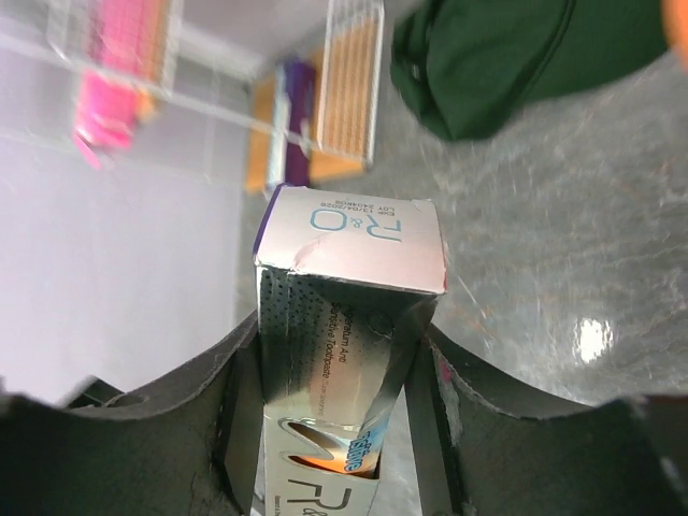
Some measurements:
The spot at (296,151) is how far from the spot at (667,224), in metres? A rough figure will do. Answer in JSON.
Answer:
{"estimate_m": 0.42}
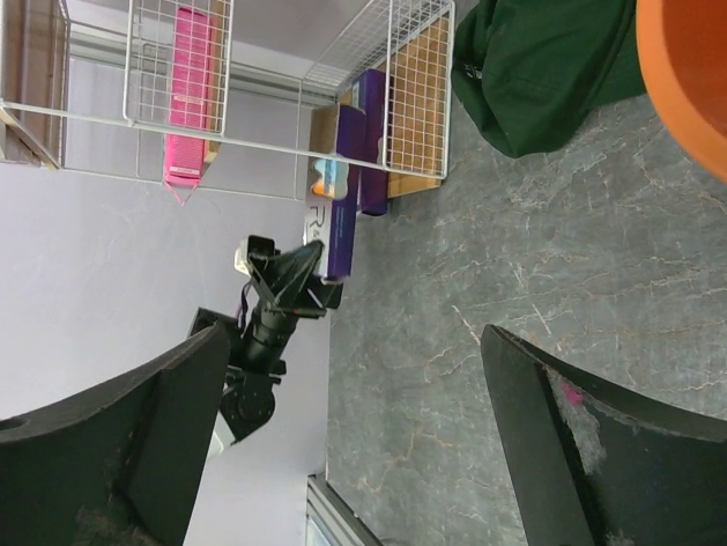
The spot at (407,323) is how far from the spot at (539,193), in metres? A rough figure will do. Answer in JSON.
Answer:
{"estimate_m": 0.25}
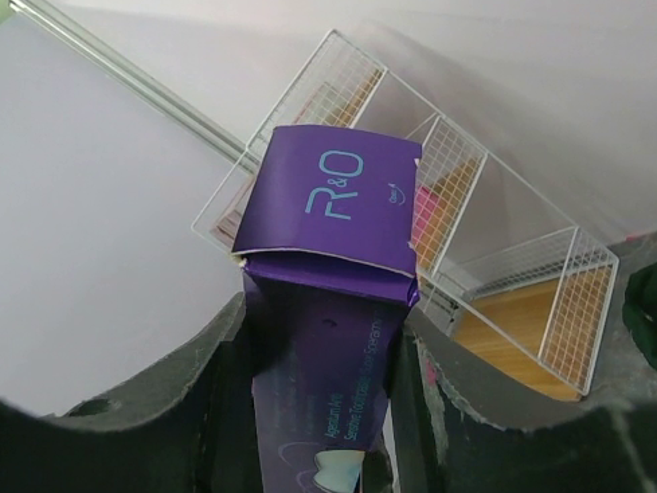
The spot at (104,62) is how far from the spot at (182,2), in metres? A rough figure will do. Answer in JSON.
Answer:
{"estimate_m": 0.23}
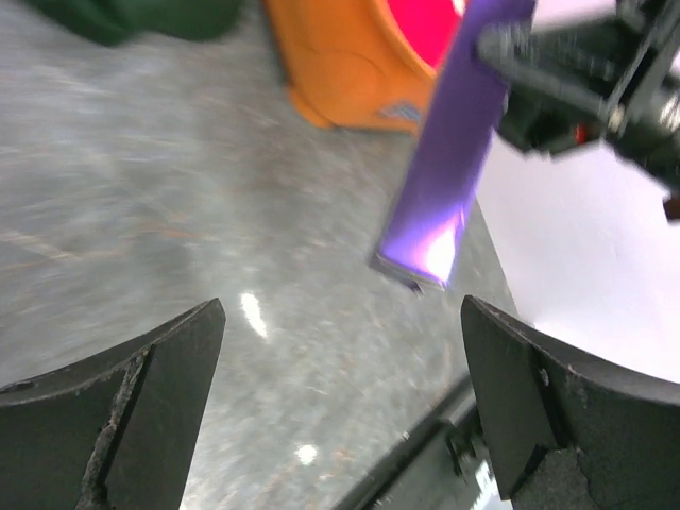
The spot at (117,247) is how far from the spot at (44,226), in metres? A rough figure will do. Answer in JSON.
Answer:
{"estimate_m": 0.05}
